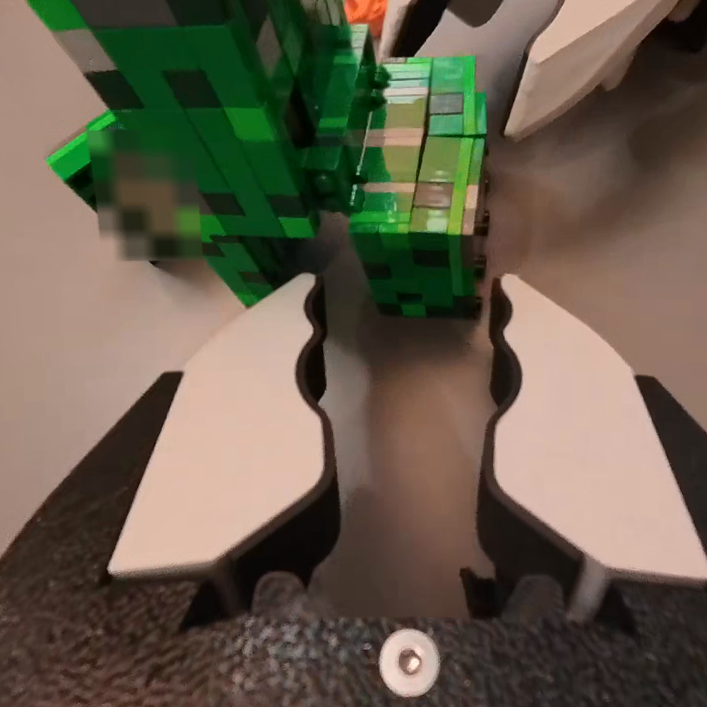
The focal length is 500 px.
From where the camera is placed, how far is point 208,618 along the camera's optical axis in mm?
68

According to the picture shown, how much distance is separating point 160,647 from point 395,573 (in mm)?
96

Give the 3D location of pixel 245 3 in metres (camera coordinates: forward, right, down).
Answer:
(0.080, -0.017, -0.058)

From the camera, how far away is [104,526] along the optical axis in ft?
0.24

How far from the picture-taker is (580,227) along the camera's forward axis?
167 mm

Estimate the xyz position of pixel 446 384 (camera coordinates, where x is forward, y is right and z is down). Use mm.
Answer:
(157, 31, 9)

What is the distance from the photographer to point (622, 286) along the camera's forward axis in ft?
0.51

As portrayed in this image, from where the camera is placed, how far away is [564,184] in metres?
0.17

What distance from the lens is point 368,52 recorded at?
13.3cm

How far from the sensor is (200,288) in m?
0.19

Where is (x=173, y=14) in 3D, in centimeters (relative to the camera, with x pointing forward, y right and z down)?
(7.6, -2.7, -5.2)

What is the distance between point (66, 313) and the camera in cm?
19.7

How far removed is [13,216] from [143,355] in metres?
0.10

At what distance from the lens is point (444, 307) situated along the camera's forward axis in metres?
0.16
